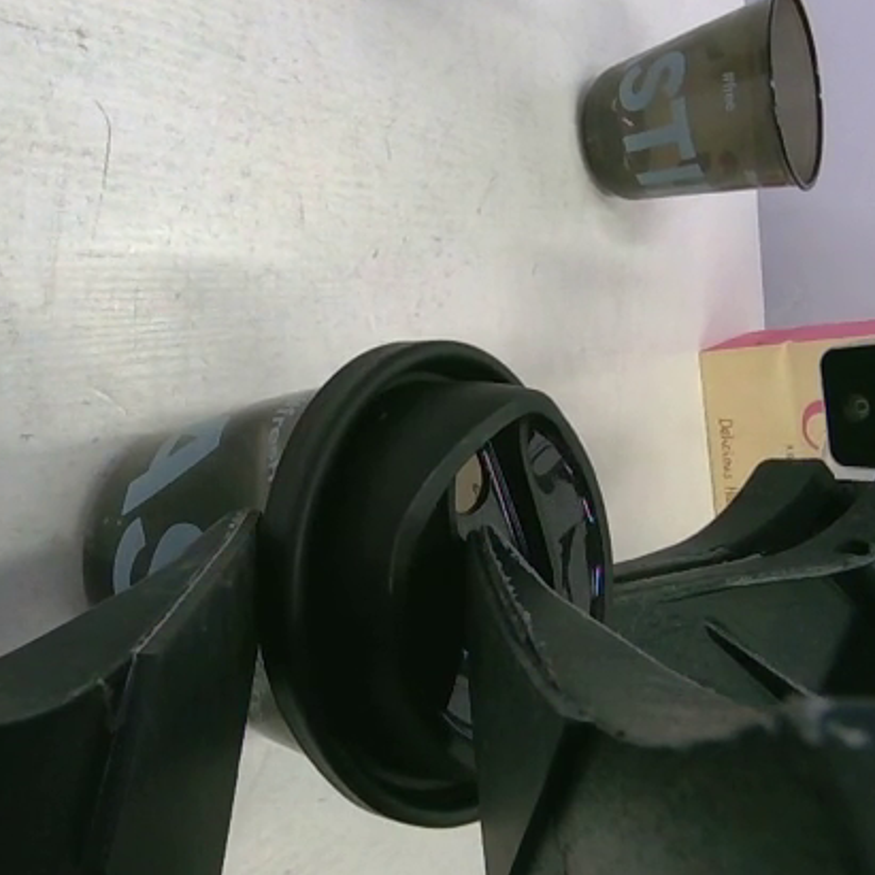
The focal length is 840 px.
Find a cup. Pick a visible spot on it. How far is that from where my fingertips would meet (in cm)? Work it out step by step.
Where the fingertips would meet: pixel (358, 538), depth ≈ 14.9 cm
Cup: pixel (716, 111), depth ≈ 36.0 cm
Ahead = object depth - fingertip depth = 36.0 - 14.9 = 21.1 cm
Right of the fingertips ≈ 14.8 cm
Down from the fingertips ≈ -16.0 cm
Straight-line distance = √(ahead² + right² + down²) = √(21.1² + 14.8² + (-16.0)²) = 30.3 cm
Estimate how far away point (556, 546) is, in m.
0.168
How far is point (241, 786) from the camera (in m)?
0.239
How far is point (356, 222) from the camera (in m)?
0.281
